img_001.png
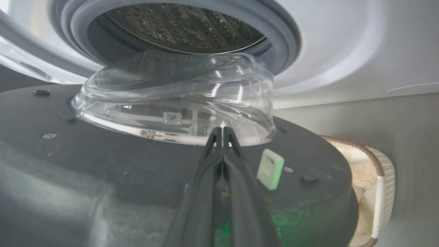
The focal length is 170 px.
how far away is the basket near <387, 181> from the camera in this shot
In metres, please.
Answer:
0.325
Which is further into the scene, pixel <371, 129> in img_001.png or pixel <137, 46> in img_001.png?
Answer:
pixel <371, 129> in img_001.png
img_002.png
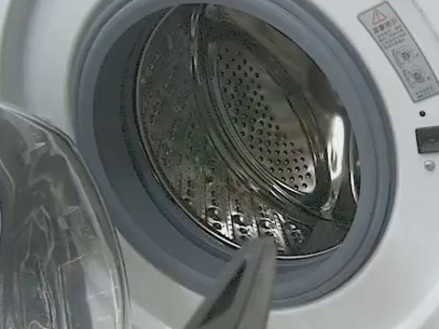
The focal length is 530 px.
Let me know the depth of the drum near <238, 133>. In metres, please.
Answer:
0.823
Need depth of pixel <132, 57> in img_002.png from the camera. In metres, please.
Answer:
0.597
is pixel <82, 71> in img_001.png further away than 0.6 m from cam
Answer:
No.
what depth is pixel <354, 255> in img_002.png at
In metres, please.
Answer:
0.482
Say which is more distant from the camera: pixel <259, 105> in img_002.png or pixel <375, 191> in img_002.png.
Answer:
pixel <259, 105> in img_002.png
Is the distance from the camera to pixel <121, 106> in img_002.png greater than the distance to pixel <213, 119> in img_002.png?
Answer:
No.
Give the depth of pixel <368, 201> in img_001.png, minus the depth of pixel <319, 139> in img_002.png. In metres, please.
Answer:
-0.486
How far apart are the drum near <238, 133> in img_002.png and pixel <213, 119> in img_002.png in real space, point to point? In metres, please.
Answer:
0.057
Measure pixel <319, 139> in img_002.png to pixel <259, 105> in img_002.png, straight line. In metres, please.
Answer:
0.110
